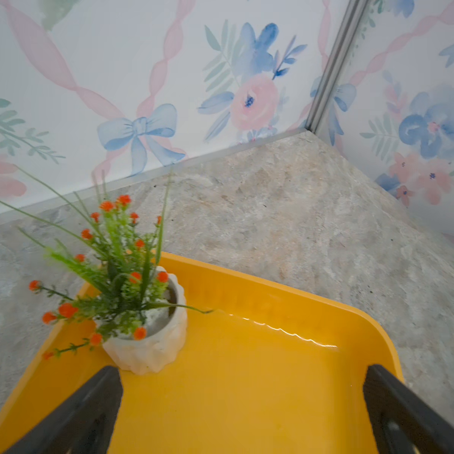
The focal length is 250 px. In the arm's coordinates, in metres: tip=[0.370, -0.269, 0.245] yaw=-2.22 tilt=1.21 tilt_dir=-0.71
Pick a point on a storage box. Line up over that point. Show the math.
Storage box: pixel (240, 413)
Spot straight below the gripper: (207, 438)
Error right in the image ≈ 0.033 m
Error up in the image ≈ 0.020 m
Image right, in the arm's axes = (cos(yaw), sin(yaw)) = (cos(-2.22), sin(-2.22)) = (-0.605, -0.797)
Image up, in the arm's axes = (-sin(yaw), cos(yaw)) = (0.797, -0.605)
Move = error right × image right + error up × image up = 0.033 × (-0.605, -0.797) + 0.020 × (0.797, -0.605) = (-0.004, -0.038) m
New position = tip + move = (0.370, -0.269) + (-0.004, -0.038) = (0.366, -0.307) m
Distance to move = √((-0.004)² + (-0.038)²) = 0.038 m
Lined up to begin with (within 0.02 m)? 0.038 ≥ 0.02, so no
